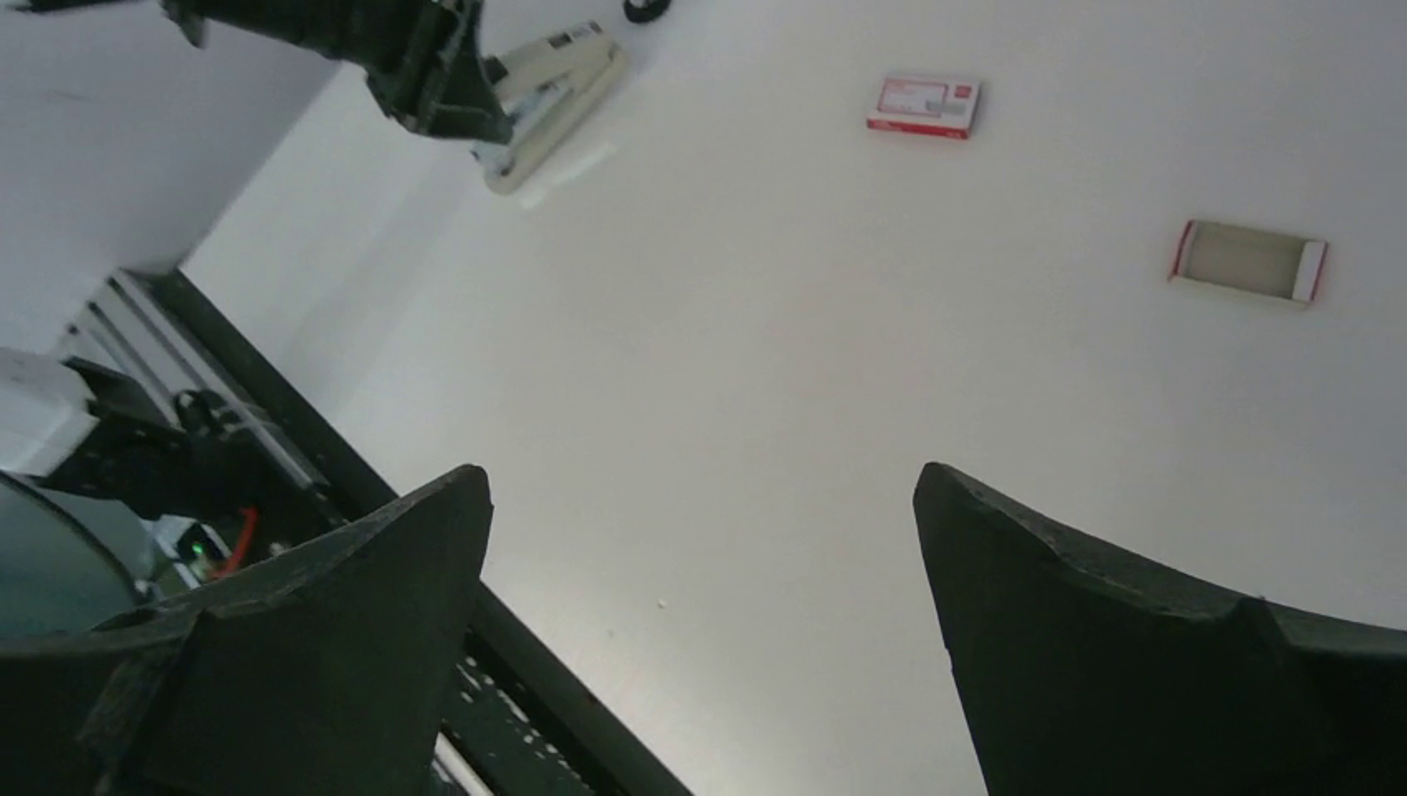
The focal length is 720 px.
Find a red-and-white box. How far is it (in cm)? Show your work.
Position in the image: (925, 106)
Opposite edges: (880, 98), (974, 110)
Apparent size = sqrt((974 - 880)^2 + (110 - 98)^2) = 95 px
Real size: about 6.2 cm
Depth = focal length * real size / apparent size = 720 * 6.2 / 95 = 47.0 cm
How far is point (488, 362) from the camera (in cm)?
53.9
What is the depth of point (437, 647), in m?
0.118
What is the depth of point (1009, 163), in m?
0.459
